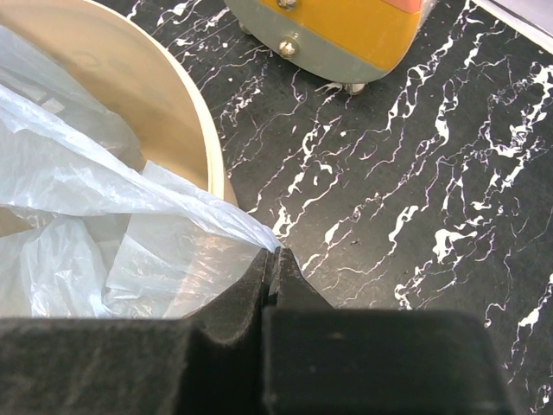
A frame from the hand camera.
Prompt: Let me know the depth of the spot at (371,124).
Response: 452 millimetres

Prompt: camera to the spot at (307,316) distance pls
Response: 35 millimetres

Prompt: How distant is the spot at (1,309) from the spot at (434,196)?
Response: 413 millimetres

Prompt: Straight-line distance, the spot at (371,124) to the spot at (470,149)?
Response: 124 millimetres

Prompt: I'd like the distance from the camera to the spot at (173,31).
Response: 485 millimetres

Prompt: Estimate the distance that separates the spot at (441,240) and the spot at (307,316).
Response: 431 millimetres

